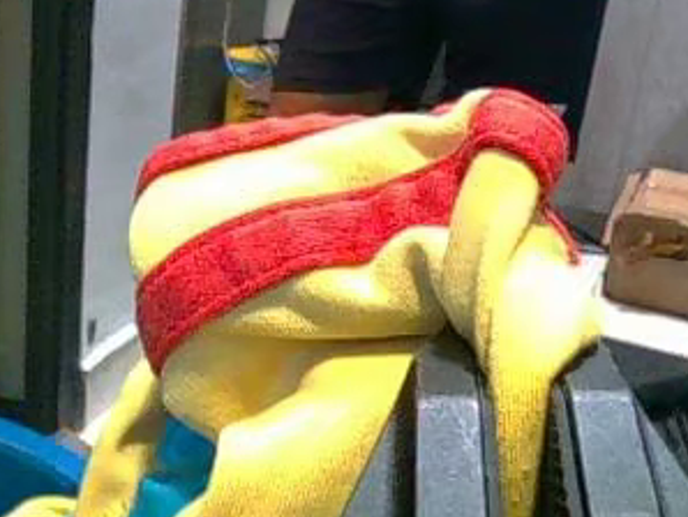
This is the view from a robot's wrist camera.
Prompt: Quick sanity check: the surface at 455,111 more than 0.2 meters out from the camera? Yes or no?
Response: No

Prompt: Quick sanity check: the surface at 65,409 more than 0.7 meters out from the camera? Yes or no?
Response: Yes

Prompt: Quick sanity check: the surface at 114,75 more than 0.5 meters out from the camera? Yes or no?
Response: Yes

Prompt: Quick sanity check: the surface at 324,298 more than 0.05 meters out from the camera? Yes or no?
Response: Yes

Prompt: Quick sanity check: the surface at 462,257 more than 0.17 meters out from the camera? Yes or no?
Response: No

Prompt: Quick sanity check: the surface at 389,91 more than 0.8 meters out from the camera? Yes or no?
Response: Yes

